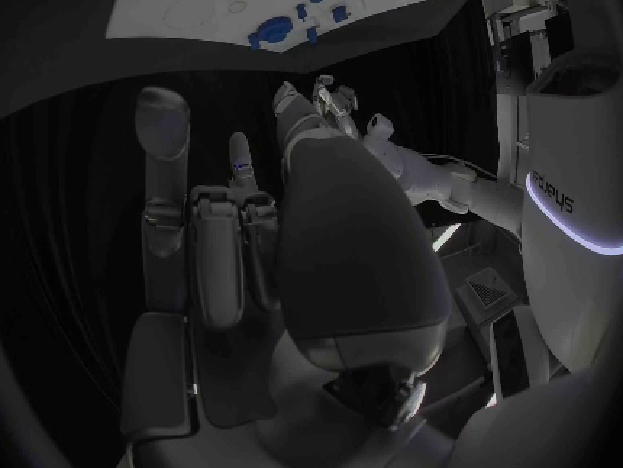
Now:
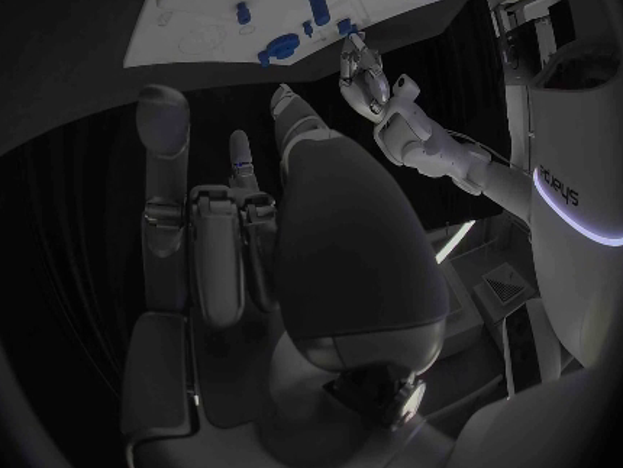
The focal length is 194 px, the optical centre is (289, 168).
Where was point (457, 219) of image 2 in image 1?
[442, 221]
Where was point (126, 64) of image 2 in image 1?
[109, 34]
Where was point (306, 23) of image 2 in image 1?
[300, 7]
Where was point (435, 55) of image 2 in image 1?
[428, 58]
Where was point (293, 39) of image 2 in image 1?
[286, 23]
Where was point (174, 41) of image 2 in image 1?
[159, 12]
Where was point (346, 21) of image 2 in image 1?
[342, 8]
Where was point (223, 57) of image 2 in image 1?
[212, 36]
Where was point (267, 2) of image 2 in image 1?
out of view
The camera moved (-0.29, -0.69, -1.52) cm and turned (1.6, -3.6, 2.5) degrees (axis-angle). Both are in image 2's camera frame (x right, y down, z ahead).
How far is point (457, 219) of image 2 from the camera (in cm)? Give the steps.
Same point in image 1: (442, 221)
Lens distortion: too large to triangulate
Depth by eye ≈ 112.2 cm
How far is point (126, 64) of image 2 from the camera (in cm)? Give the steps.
Same point in image 1: (109, 34)
Lens distortion: too large to triangulate
Depth by eye ≈ 17.3 cm
